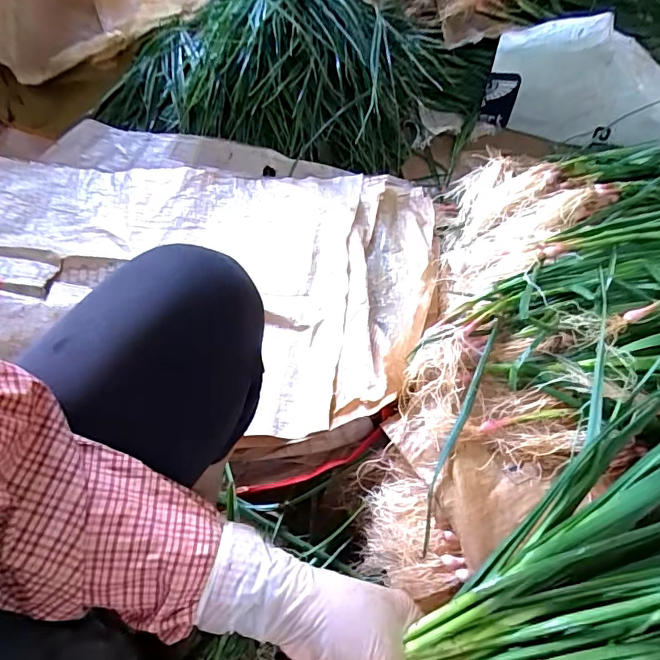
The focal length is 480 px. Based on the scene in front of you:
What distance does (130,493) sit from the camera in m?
0.31

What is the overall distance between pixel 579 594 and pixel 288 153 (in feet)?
2.95

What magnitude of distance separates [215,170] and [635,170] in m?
0.73

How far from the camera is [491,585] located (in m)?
0.34

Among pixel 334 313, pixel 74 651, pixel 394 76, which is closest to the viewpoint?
pixel 74 651

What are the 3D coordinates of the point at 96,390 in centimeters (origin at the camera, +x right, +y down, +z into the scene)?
(-17.3, 4.5, 35.8)

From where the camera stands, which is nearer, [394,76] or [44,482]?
[44,482]

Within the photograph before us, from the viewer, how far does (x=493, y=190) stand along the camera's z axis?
2.563ft

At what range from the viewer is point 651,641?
1.058ft

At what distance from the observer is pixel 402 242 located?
0.84 m

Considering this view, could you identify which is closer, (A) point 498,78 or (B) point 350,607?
(B) point 350,607

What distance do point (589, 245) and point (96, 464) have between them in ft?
1.91

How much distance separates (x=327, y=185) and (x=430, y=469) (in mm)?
622

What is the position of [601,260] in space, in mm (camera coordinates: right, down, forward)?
(316, -80, 566)

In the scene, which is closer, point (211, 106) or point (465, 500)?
point (465, 500)

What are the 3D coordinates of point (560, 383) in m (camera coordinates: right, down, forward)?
(0.237, 0.056, 0.495)

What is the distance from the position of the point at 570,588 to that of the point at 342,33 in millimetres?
1023

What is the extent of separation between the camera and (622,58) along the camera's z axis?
3.499 ft

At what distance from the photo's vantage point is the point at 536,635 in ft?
1.08

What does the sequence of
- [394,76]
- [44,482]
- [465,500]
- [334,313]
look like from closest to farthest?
[44,482] → [465,500] → [334,313] → [394,76]

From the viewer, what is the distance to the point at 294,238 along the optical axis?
0.85 m

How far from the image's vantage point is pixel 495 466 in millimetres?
484
